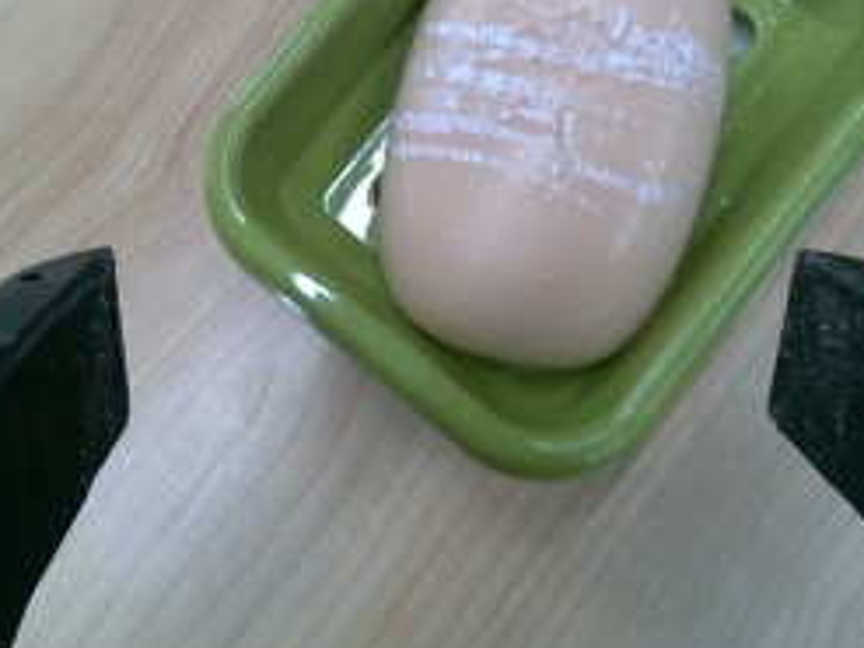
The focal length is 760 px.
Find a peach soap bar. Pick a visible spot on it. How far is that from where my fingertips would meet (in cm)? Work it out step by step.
Where the fingertips would meet: at (438, 287), depth: about 11.2 cm
Peach soap bar: at (557, 117), depth: about 12.8 cm
Ahead = object depth - fingertip depth = 12.8 - 11.2 = 1.6 cm
Right of the fingertips: about 2.2 cm
Down from the fingertips: about -2.8 cm
Straight-line distance = sqrt(ahead^2 + right^2 + down^2) = sqrt(1.6^2 + 2.2^2 + (-2.8)^2) = 3.9 cm
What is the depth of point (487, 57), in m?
0.13
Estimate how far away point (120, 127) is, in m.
0.18
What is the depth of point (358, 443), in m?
0.16
